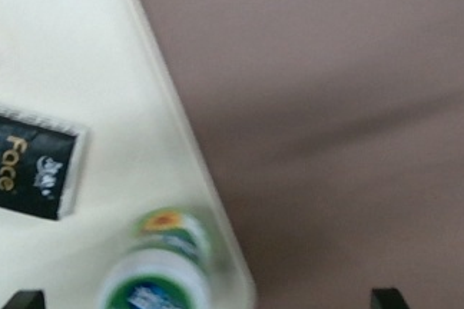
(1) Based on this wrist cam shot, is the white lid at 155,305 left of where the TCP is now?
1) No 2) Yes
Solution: 2)
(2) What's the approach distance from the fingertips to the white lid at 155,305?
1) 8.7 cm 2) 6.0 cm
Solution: 1)
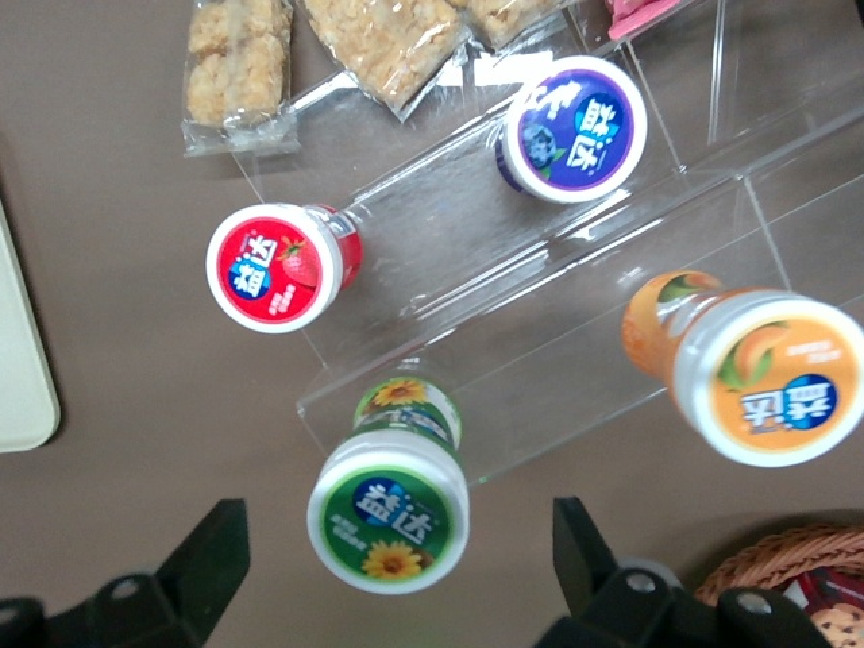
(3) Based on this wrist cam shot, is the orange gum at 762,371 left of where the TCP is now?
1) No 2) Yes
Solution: 1)
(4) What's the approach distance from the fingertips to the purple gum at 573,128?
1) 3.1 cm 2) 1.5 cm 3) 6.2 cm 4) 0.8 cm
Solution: 3)
